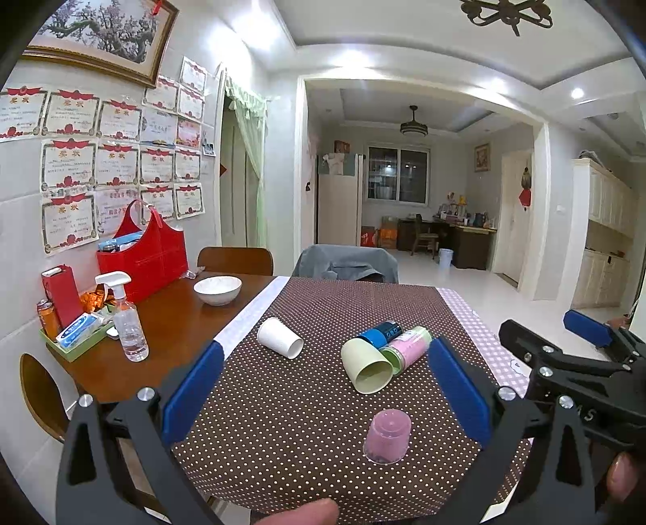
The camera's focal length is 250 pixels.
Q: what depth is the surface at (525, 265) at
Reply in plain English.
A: The picture puts the surface at (525, 265) at a depth of 8.8 ft.
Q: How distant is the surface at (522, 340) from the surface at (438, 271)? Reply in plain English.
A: The direct distance between the surface at (438, 271) and the surface at (522, 340) works out to 12.8 ft.
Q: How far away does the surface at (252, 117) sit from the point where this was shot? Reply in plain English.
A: The surface at (252, 117) appears at a camera distance of 6.3 ft.
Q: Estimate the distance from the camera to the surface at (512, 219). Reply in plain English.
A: Seen from the camera, the surface at (512, 219) lies at a depth of 10.6 ft.
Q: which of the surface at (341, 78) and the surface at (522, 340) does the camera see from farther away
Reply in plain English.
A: Seen from the camera, of the surface at (341, 78) and the surface at (522, 340) the further one is the surface at (341, 78).
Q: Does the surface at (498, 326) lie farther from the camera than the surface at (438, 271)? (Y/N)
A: N
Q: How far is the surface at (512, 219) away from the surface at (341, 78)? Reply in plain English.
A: The actual distance between the surface at (512, 219) and the surface at (341, 78) is close to 11.1 ft.
